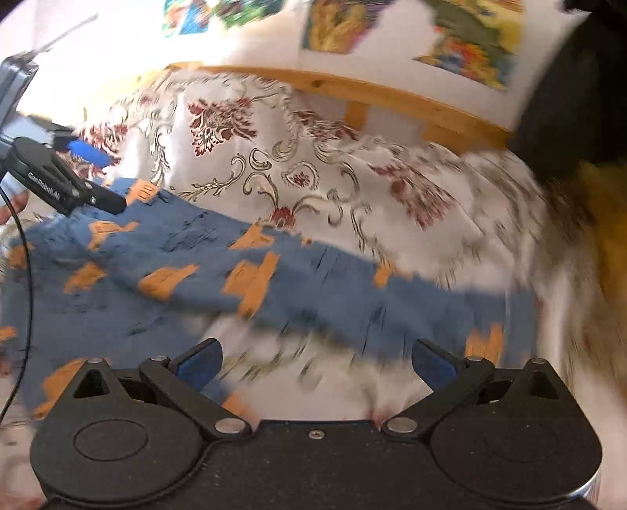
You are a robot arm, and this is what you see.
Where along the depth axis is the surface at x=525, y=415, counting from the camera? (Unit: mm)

about 51 mm

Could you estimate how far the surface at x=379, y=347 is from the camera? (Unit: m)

about 0.27 m

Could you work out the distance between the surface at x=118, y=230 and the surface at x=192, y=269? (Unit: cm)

about 14 cm

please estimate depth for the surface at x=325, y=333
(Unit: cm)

about 28 cm

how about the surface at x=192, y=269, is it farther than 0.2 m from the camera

yes

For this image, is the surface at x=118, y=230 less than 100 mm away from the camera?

no

